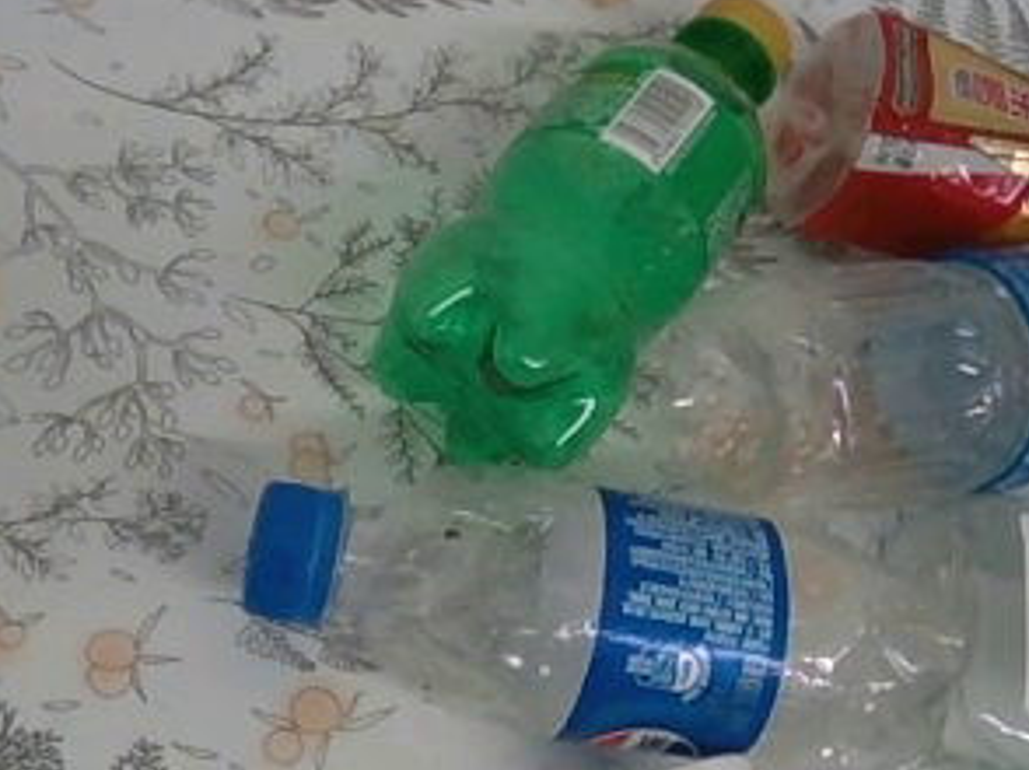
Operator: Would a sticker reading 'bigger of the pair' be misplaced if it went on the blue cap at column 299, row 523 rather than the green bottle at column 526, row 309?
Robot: yes
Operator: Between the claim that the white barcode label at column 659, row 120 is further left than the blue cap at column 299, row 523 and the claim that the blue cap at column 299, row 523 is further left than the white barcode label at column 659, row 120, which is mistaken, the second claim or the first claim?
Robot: the first claim
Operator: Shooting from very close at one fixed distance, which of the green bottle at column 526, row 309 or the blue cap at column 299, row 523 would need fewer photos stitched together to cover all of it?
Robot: the blue cap
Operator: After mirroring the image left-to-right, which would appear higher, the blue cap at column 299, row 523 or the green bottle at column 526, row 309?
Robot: the green bottle
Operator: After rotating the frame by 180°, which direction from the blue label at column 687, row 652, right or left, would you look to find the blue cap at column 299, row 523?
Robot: right
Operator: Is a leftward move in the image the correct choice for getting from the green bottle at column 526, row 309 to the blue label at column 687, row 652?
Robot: no
